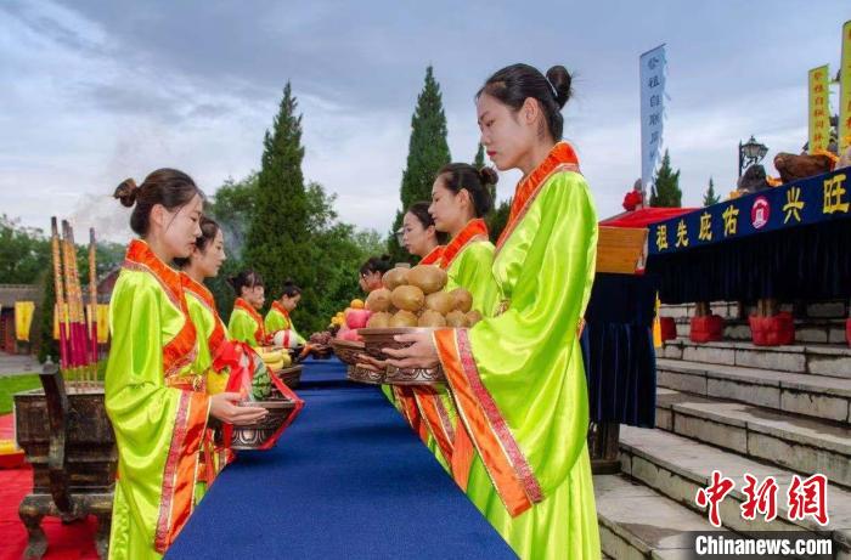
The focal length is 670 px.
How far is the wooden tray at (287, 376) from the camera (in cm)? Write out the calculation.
Opposite edges: (275, 372), (301, 372)
Physical size ≈ 19.1 cm
Size in pixels = 301 - 275 = 26 px
Depth = focal length * physical size / size in pixels = 670 * 19.1 / 26 = 492.2 cm
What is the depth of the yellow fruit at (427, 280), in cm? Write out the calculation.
Opposite edges: (407, 280), (447, 280)
Physical size ≈ 11.3 cm
Size in pixels = 447 - 407 = 40 px
Depth = focal length * physical size / size in pixels = 670 * 11.3 / 40 = 189.3 cm
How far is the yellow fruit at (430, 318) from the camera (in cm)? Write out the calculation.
Opposite edges: (417, 320), (446, 322)
Physical size ≈ 7.3 cm
Size in pixels = sqrt((446 - 417)^2 + (322 - 320)^2) = 29 px
Depth = focal length * physical size / size in pixels = 670 * 7.3 / 29 = 168.7 cm
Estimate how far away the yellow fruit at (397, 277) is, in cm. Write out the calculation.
Opposite edges: (382, 283), (410, 270)
Physical size ≈ 9.1 cm
Size in pixels = sqrt((410 - 382)^2 + (283 - 270)^2) = 31 px
Depth = focal length * physical size / size in pixels = 670 * 9.1 / 31 = 196.7 cm
